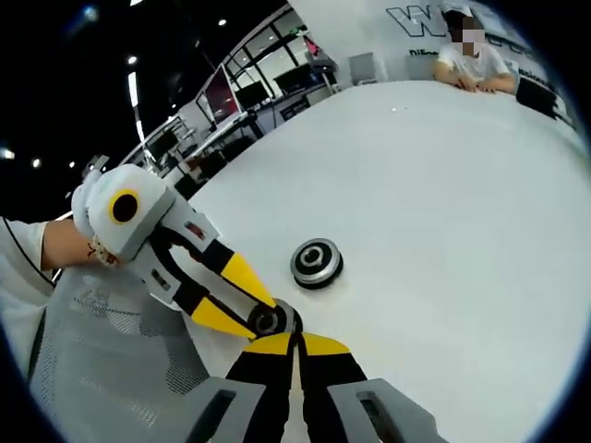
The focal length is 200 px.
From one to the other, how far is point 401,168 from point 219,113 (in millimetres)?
844

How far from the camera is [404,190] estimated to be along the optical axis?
183 millimetres

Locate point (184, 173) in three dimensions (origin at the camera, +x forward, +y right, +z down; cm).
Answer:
(318.5, -218.8, -120.9)

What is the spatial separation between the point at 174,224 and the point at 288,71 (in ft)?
11.59

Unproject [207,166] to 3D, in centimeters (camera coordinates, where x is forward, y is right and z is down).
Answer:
(338.5, -177.4, -137.7)

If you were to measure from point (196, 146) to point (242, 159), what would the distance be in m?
0.42

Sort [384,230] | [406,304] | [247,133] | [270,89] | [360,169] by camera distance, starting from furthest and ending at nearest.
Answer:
[270,89]
[247,133]
[360,169]
[384,230]
[406,304]

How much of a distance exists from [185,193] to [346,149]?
3803 millimetres

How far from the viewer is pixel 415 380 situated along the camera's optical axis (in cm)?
7.7

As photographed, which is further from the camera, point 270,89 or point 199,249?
point 270,89

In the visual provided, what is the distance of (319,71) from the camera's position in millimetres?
1752

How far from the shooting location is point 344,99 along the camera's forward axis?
24.99 inches

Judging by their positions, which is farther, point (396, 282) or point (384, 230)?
point (384, 230)

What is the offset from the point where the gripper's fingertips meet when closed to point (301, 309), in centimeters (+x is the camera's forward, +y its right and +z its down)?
(2.3, -0.1, -0.3)

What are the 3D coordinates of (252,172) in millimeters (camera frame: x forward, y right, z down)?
(415, -101, -145)

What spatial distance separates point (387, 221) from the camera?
0.17 metres

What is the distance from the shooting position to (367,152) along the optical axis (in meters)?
0.27

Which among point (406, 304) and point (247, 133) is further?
point (247, 133)

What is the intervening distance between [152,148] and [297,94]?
8.951ft

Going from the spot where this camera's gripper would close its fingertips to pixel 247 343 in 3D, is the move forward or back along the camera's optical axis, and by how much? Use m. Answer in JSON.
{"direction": "forward", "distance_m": 0.020}

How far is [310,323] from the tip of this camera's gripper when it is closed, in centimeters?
1.4

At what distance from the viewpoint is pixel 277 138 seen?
0.54m

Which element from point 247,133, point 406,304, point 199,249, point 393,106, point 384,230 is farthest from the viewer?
point 247,133

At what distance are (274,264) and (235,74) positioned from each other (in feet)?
16.17

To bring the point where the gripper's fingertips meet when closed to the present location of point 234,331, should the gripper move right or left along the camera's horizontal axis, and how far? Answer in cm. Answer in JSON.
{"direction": "left", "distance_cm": 4.8}

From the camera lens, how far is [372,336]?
0.365ft

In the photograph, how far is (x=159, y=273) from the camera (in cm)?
12.8
